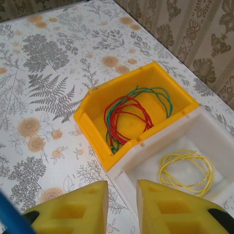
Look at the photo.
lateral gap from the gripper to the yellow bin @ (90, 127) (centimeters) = left: 4.9
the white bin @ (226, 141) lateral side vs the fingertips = right
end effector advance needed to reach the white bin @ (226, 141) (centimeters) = 17.0
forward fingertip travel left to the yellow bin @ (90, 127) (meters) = 0.213
